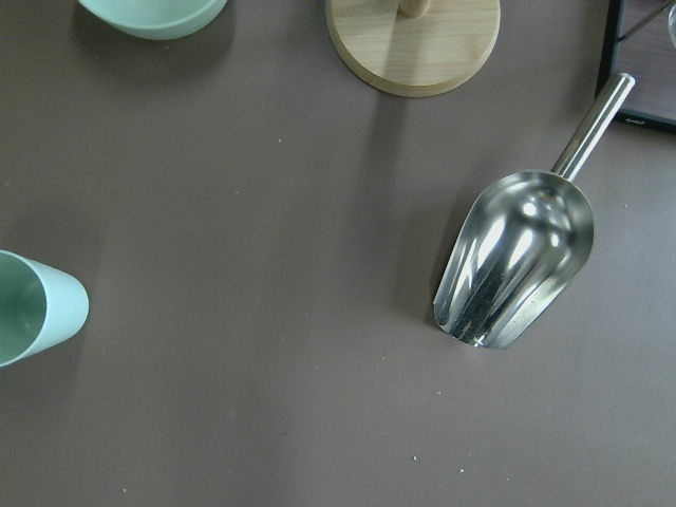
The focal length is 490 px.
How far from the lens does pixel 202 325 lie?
39.5 centimetres

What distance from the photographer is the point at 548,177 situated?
0.370 meters

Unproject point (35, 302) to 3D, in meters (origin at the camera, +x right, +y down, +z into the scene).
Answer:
(-0.243, 0.041, 0.390)

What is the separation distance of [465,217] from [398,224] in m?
0.057

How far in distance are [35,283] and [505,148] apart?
1.323 feet

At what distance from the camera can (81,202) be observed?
39.9 cm

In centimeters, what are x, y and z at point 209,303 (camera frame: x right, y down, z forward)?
(-10.5, 4.2, 39.7)

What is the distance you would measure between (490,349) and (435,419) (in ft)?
0.241

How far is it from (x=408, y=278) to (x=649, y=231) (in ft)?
0.701

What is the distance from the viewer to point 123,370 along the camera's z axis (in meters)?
0.389

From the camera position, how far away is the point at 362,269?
405 millimetres

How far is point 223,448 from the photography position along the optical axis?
387mm

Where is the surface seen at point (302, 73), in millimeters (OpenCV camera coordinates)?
(-31, -153, 418)

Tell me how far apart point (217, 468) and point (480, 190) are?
0.312 metres

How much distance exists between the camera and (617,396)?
1.331ft

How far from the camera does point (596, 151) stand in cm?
42.5

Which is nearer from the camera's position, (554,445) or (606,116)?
(606,116)

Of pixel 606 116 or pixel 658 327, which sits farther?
pixel 658 327

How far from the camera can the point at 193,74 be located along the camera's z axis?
16.26 inches

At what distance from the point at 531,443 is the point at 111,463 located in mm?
337
